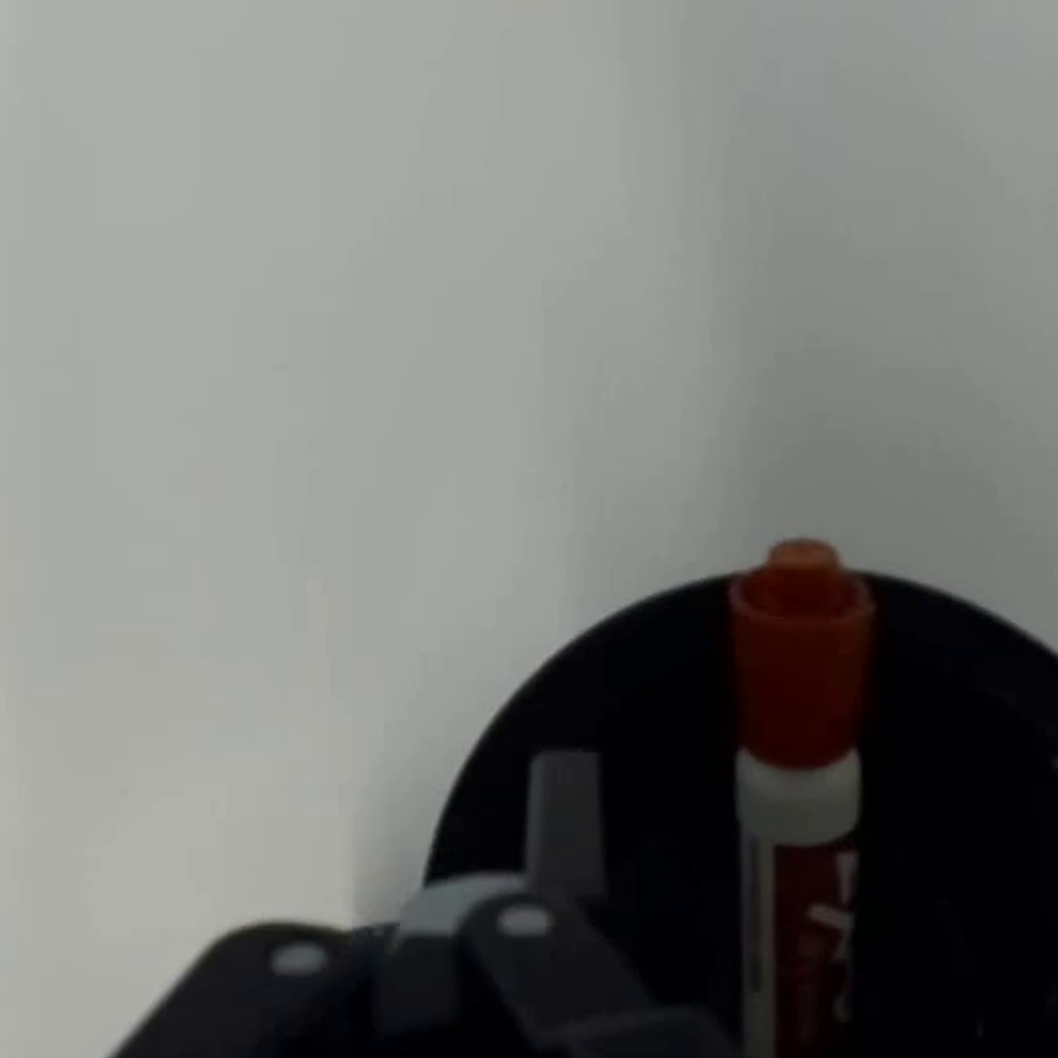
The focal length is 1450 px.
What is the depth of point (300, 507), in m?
0.309
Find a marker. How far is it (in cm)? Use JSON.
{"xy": [800, 597], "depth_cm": 17.5}
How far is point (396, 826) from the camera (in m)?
0.288
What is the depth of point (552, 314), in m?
0.320
